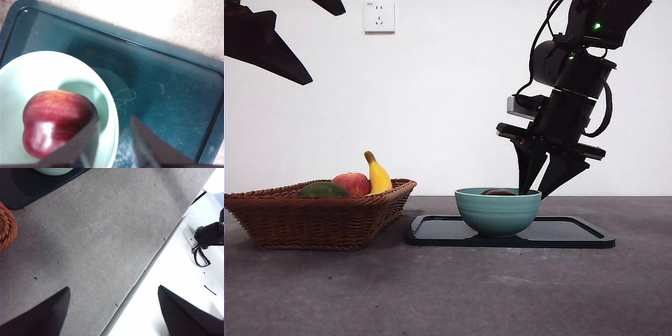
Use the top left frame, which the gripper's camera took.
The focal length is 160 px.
the plum located at (x=56, y=121) fingertip range: 0.044 metres.
fingertip distance (the bowl located at (x=20, y=76)): 0.092 metres.
